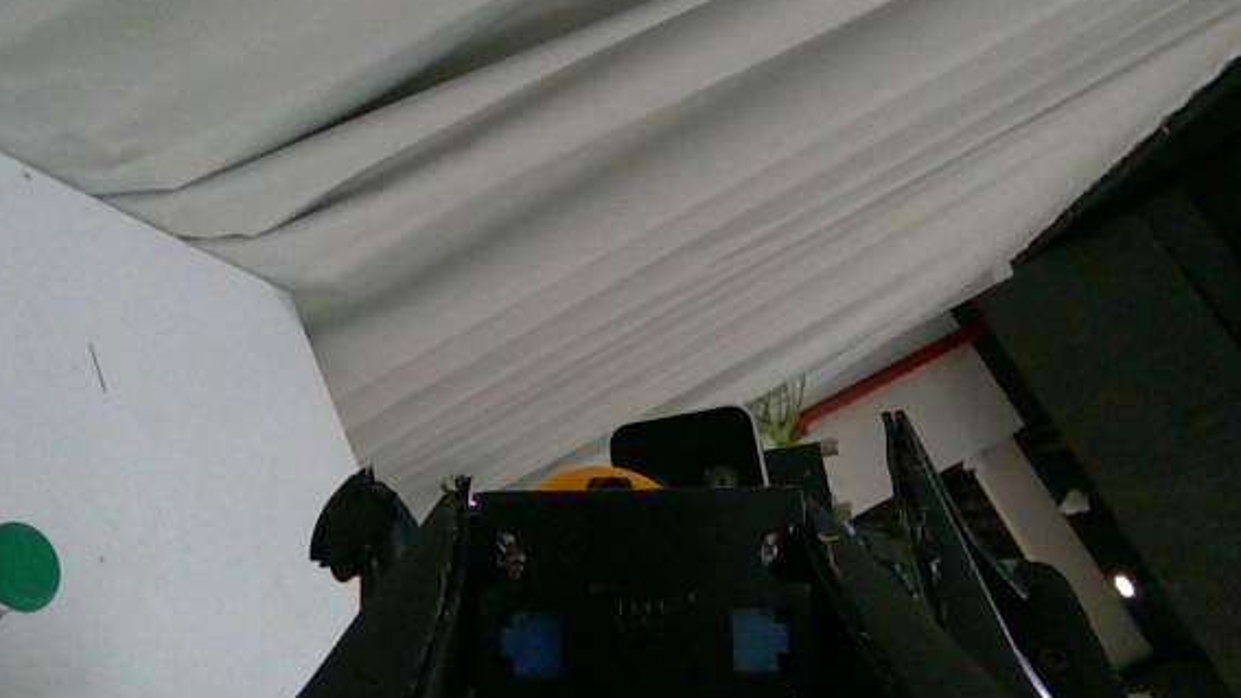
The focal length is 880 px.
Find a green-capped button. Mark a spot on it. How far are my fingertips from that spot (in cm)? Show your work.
Where the fingertips would meet: at (619, 495), depth ~ 10.2 cm
Green-capped button: at (18, 561), depth ~ 34.6 cm
Ahead = object depth - fingertip depth = 34.6 - 10.2 = 24.4 cm
Right of the fingertips ~ -21.9 cm
Down from the fingertips ~ 7.9 cm
Distance = sqrt(ahead**2 + right**2 + down**2) = sqrt(24.4**2 + (-21.9)**2 + 7.9**2) = 33.7 cm
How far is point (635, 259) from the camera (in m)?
1.104
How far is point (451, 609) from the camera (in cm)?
7.8
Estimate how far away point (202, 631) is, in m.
0.562
